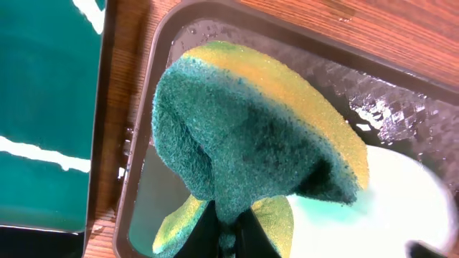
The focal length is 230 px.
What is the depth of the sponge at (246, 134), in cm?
8.4
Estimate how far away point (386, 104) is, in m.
0.24
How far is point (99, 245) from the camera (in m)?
0.26
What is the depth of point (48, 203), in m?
0.23
